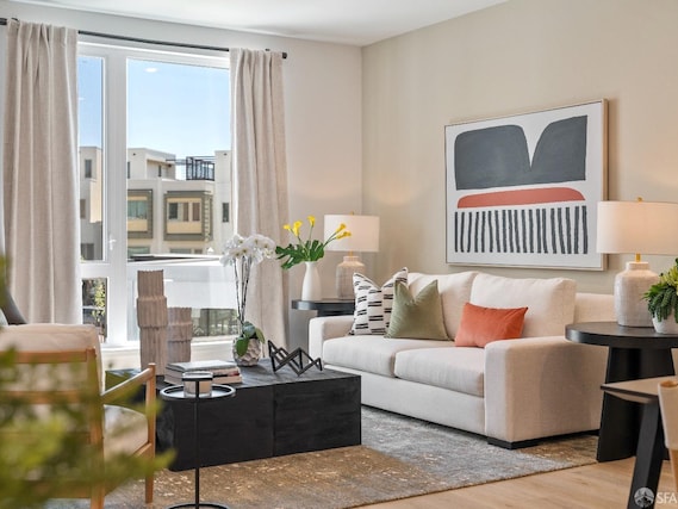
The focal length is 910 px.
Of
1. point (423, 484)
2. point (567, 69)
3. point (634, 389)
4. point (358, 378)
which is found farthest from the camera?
point (567, 69)

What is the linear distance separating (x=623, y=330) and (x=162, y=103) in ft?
12.5

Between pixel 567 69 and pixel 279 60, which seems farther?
pixel 279 60

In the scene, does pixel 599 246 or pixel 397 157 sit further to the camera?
pixel 397 157

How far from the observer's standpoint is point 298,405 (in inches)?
180

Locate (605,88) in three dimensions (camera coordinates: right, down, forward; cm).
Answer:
(157, -98, 538)

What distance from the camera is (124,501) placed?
3.78 m

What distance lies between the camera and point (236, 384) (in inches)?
175

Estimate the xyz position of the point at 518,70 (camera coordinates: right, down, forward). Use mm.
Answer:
(1184, -1208, 6003)

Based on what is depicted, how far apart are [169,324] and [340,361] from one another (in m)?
1.53

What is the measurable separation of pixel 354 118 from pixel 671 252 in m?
3.47

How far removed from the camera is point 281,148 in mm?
6966

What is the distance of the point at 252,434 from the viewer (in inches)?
175

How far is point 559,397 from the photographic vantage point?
4773mm

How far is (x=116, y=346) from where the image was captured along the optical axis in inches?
252

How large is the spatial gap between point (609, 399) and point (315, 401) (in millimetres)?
1446

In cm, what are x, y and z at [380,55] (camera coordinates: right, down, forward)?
(33, -159, 726)

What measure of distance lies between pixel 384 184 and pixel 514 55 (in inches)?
63.6

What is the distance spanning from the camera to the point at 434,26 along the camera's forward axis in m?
6.73

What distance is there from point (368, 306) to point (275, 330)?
3.69 ft

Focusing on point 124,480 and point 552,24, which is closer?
point 124,480

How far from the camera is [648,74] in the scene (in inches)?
202

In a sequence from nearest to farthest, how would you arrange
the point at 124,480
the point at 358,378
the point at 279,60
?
1. the point at 124,480
2. the point at 358,378
3. the point at 279,60
